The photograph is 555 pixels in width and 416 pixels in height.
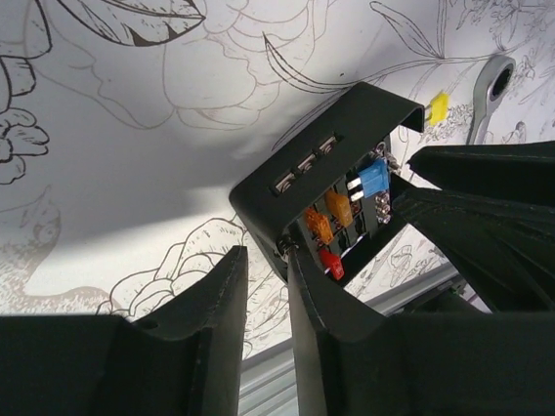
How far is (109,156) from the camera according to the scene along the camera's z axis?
119 millimetres

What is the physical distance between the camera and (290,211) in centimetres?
14.8

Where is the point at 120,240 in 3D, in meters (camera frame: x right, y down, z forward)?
(-0.057, 0.012, 0.139)

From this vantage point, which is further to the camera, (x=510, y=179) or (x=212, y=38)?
(x=510, y=179)

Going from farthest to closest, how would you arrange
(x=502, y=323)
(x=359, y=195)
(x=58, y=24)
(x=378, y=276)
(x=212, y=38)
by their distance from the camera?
(x=378, y=276)
(x=359, y=195)
(x=212, y=38)
(x=58, y=24)
(x=502, y=323)

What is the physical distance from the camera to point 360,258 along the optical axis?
0.21 m

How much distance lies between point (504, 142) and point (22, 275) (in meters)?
0.41

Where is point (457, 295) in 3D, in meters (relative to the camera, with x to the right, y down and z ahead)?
(0.239, 0.116, 0.508)

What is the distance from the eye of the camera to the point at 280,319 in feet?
0.86

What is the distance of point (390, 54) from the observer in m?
0.18

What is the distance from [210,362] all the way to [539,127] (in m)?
0.49

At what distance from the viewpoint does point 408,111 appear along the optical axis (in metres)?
0.16

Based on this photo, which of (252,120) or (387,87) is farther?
(387,87)

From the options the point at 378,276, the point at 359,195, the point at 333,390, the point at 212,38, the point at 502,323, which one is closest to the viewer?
the point at 502,323

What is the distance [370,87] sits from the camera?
0.567 feet

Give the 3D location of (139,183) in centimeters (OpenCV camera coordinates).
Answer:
(-4.8, -0.9, 13.1)

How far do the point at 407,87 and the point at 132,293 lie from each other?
6.87 inches

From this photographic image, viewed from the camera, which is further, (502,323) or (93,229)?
(93,229)

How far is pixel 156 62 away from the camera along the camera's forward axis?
113 mm

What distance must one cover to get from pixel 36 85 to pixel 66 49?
1.2 centimetres

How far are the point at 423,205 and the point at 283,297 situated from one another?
0.12m

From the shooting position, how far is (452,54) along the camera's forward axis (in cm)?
22.3
